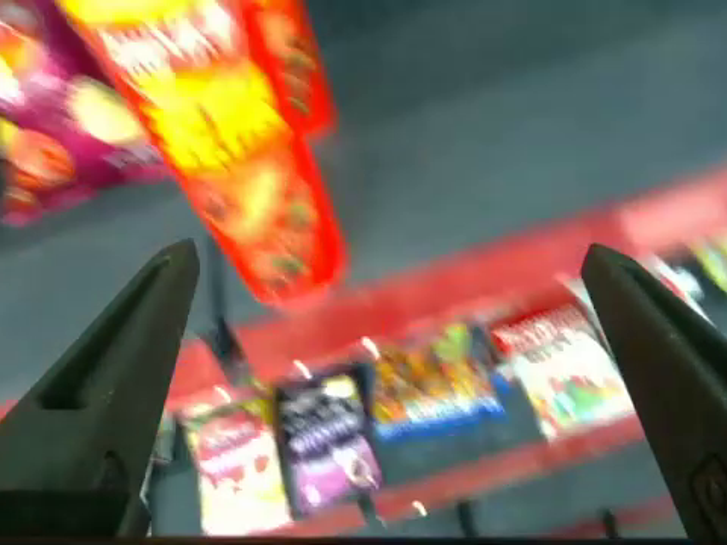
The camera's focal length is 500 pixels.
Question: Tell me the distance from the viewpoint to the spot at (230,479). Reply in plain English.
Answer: 0.63 m, roughly.

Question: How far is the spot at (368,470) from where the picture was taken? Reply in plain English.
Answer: 0.61 m.

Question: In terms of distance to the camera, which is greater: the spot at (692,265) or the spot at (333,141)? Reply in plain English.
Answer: Farther: the spot at (692,265)

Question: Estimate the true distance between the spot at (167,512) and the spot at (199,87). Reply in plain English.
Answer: Looks like 0.65 m.

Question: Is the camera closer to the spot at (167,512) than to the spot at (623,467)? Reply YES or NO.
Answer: YES.

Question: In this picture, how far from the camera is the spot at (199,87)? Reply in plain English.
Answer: 0.18 m.

